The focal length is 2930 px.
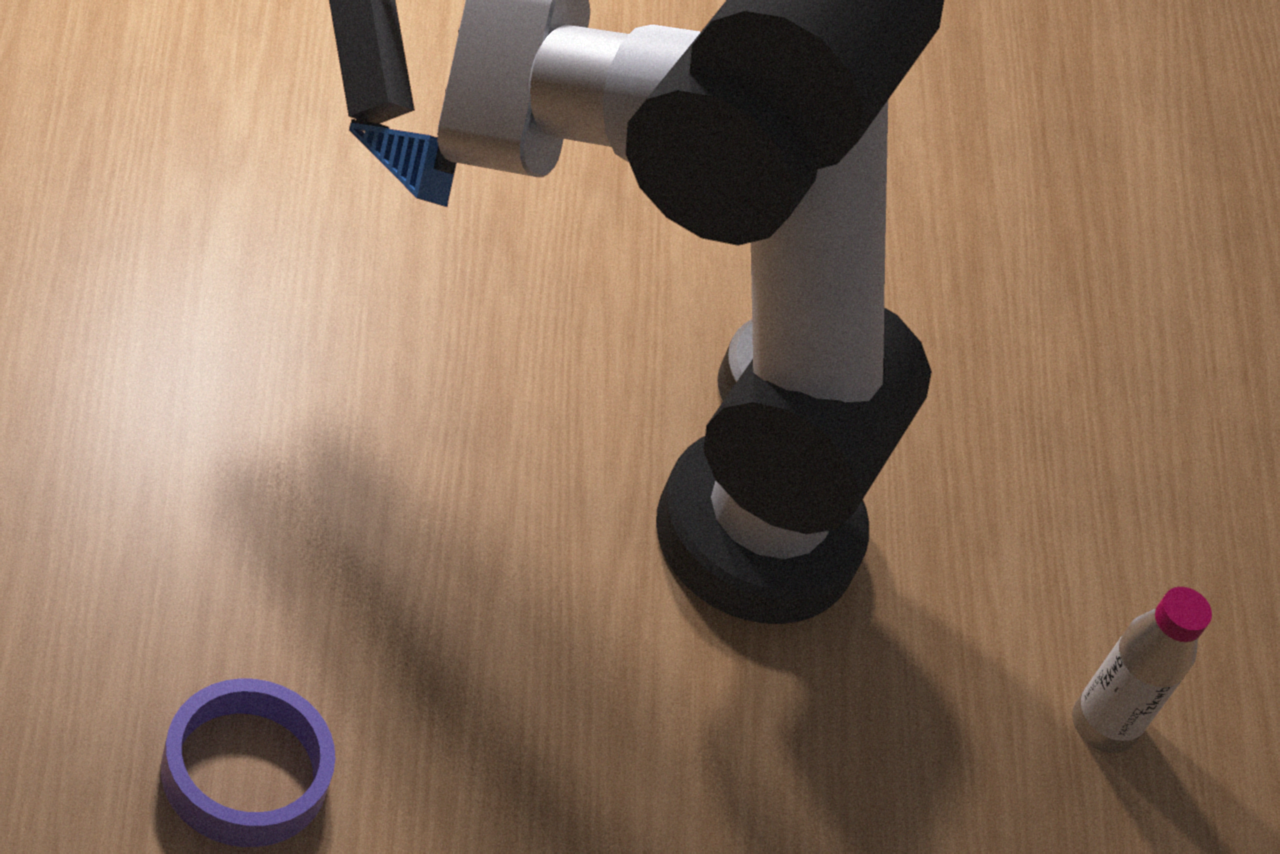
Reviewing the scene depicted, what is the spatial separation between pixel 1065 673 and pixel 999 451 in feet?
0.55

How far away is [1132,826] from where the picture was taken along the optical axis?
174.2 centimetres

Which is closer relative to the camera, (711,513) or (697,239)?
(711,513)

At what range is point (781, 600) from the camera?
174.0cm

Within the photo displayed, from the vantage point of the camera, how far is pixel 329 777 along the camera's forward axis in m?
1.60

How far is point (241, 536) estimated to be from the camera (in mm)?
1707

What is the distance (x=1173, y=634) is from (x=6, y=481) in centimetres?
67.7

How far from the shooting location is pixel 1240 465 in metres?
1.94

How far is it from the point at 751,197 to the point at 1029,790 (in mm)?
438

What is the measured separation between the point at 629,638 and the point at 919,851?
210 mm

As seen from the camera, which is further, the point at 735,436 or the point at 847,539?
the point at 847,539

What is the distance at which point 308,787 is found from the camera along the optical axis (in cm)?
161.8

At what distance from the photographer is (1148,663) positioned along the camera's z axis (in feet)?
5.58

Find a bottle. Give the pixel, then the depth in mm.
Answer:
[1142, 671], 1705 mm

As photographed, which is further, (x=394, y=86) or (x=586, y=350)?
(x=586, y=350)

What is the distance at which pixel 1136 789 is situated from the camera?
5.770 ft

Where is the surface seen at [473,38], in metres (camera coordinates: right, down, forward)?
(-0.092, -0.214, 1.618)

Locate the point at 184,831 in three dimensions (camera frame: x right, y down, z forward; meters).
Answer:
(-0.246, 0.219, 1.583)
